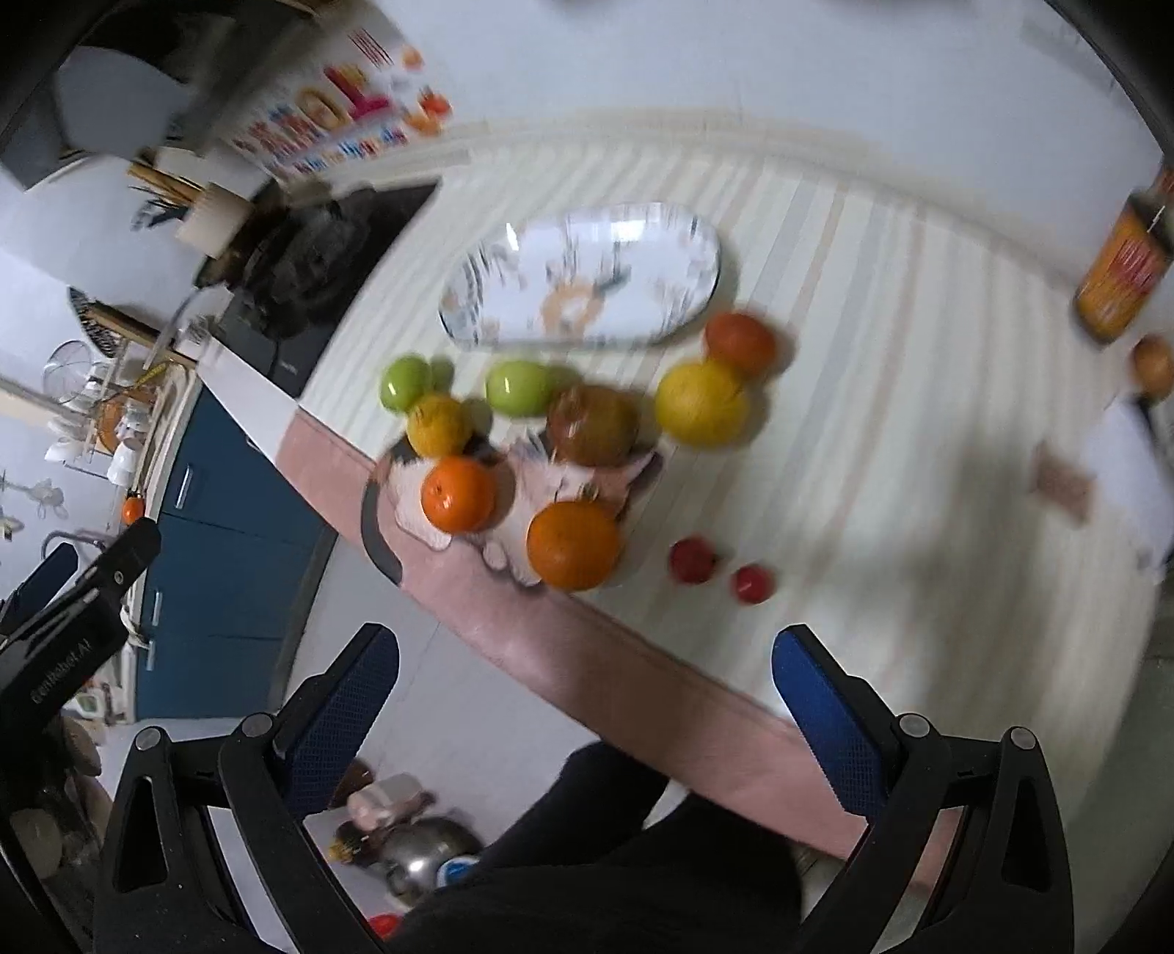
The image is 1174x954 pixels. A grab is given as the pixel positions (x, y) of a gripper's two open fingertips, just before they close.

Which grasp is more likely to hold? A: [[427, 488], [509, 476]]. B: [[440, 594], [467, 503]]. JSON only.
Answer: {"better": "A", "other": "finger_hits_object"}

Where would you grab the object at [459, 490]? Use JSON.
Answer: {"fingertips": [[446, 545], [482, 453]]}

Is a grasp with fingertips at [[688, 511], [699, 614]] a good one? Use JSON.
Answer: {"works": true}

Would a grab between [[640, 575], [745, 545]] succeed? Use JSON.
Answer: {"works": true}

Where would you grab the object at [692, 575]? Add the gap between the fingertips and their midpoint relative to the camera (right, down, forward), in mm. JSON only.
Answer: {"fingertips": [[668, 592], [718, 530]], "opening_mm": 55, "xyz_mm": [76, 43, 307]}

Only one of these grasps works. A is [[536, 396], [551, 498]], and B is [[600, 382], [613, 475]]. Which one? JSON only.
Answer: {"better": "B", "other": "slips"}

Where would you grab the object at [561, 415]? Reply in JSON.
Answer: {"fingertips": [[553, 467], [638, 391]]}

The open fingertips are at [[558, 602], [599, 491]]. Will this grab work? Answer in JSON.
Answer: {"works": true}

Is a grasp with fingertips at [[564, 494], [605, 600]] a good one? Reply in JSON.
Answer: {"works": true}

